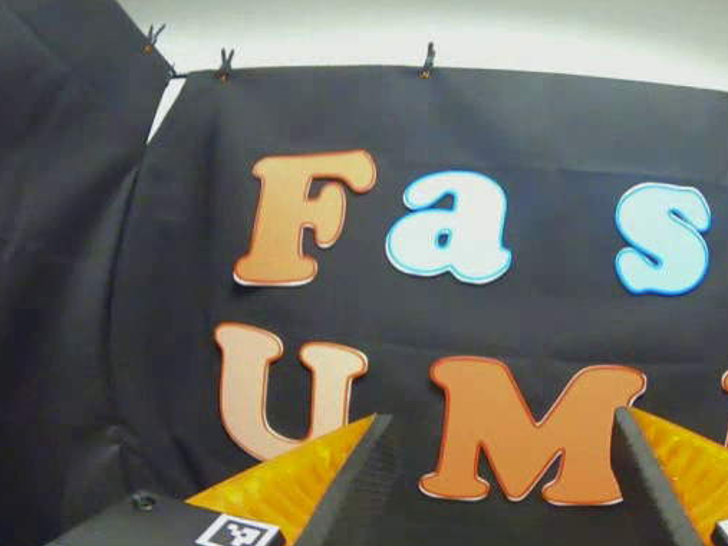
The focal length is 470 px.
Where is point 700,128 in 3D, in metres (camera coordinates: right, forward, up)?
(0.442, 0.464, 0.216)

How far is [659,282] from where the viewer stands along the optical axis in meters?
0.466

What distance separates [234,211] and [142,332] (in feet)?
0.883

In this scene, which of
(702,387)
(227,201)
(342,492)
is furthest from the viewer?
(227,201)

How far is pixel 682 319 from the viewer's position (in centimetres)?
45.2

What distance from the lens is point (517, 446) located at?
1.590 feet

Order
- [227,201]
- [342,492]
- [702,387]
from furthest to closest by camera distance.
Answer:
1. [227,201]
2. [702,387]
3. [342,492]

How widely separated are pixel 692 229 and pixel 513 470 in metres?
0.403

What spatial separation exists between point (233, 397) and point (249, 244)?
24.1 cm

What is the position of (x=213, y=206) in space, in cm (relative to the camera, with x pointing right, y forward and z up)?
(-22.7, 65.2, 10.3)

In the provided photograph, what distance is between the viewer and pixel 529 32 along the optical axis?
66.1 centimetres

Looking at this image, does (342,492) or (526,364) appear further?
(526,364)

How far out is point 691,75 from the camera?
21.74 inches

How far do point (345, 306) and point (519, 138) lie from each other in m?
0.328

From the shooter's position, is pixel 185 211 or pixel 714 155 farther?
pixel 185 211

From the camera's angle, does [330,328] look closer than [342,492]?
No

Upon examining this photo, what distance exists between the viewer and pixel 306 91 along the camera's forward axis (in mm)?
635

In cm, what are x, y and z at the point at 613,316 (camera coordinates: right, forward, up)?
(28.7, 47.9, -6.6)

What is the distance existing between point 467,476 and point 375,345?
0.213m

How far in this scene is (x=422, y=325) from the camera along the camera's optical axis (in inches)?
21.52

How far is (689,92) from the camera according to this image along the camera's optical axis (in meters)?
0.473

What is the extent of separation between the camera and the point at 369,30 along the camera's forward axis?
768mm

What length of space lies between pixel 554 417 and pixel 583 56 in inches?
25.11
